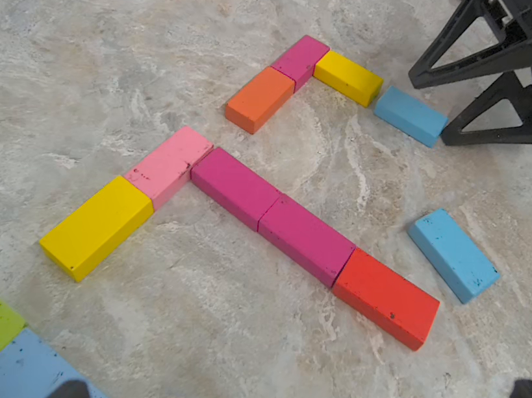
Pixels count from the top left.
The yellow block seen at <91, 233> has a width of three centimetres.
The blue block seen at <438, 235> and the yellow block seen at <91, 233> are twenty-two centimetres apart.
